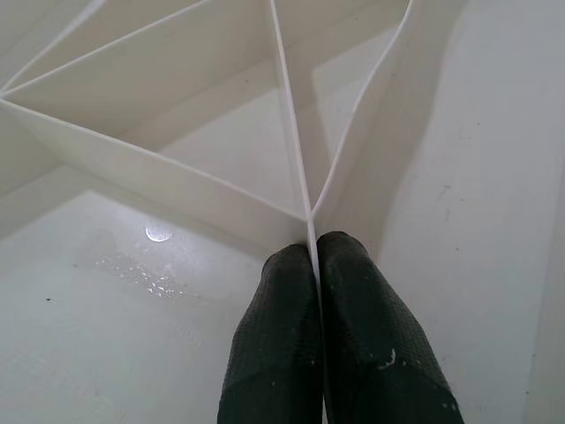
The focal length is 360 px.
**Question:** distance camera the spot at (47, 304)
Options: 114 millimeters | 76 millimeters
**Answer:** 114 millimeters

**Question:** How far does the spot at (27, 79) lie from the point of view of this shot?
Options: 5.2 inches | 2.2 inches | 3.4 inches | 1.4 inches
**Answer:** 5.2 inches

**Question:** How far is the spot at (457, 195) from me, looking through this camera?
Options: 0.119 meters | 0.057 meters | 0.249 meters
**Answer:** 0.119 meters

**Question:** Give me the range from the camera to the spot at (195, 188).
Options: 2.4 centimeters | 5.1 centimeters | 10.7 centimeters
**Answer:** 10.7 centimeters

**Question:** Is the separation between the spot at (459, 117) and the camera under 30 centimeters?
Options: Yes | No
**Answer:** Yes

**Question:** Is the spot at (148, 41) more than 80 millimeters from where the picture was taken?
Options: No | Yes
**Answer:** Yes

